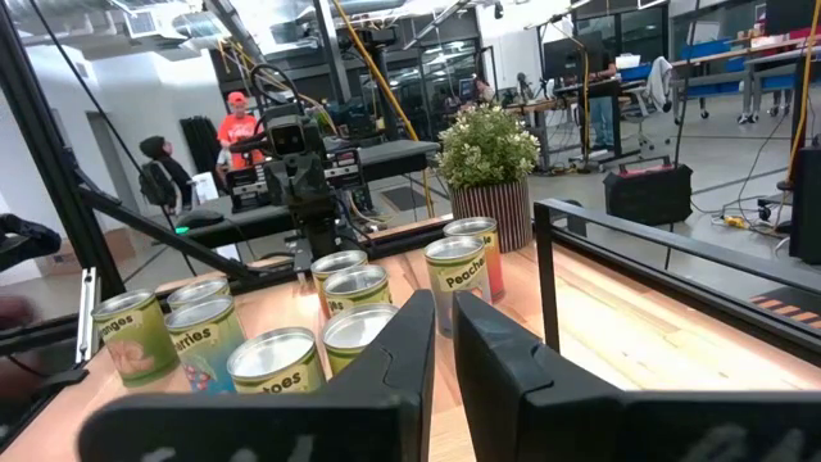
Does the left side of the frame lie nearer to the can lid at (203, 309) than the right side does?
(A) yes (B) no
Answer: (A) yes
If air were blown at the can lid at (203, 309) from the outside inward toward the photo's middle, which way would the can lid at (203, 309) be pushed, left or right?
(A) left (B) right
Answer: (B) right
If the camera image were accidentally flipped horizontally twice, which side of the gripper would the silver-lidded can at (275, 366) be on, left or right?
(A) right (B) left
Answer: (B) left
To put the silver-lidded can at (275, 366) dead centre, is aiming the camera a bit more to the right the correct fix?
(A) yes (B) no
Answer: (B) no
